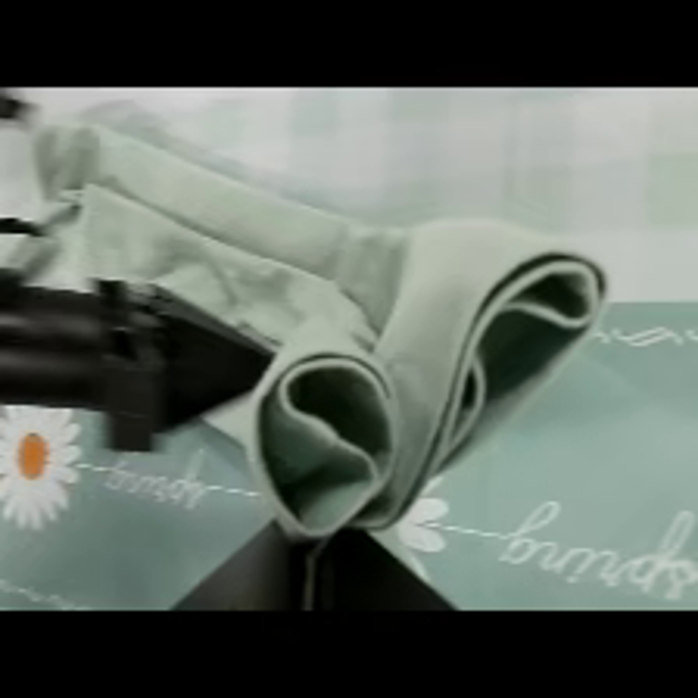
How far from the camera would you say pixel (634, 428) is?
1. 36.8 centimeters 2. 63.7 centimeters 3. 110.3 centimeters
1.

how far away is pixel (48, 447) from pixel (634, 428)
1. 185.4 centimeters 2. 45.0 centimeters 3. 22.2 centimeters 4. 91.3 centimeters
2.

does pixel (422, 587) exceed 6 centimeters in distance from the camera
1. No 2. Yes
2.

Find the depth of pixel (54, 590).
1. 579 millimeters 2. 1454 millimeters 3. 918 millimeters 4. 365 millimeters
1.

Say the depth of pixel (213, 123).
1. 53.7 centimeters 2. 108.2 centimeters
1.

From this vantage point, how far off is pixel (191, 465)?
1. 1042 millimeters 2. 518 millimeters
2.

